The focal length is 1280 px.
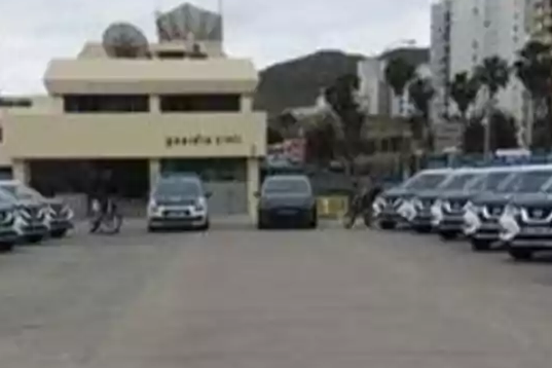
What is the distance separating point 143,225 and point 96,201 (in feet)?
20.0

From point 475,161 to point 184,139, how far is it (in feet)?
73.1

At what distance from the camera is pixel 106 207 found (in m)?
42.3

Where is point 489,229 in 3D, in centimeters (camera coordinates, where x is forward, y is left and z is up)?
(2774, -452, -97)

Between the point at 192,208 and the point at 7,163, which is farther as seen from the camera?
the point at 7,163

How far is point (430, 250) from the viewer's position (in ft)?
95.7

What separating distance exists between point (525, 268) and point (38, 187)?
45.1m

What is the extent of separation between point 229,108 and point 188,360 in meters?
56.6

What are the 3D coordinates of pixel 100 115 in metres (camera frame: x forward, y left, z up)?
(63.67, 8.78, 3.42)

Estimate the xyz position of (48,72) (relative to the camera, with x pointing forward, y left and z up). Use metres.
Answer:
(67.09, 12.00, 5.90)

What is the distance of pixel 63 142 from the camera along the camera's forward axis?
6292cm

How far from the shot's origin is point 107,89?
66.4 m

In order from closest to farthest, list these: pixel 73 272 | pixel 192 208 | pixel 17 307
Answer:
pixel 17 307, pixel 73 272, pixel 192 208

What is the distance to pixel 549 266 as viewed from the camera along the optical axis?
23.4m

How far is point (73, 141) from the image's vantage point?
63.0 m

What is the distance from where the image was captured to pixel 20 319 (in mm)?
15355

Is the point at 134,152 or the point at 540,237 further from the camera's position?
the point at 134,152

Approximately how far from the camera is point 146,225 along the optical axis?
1891 inches

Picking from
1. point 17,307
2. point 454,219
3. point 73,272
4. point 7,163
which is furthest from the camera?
point 7,163

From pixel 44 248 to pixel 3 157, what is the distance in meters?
44.0

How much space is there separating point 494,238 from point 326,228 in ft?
56.1

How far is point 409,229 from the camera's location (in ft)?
135
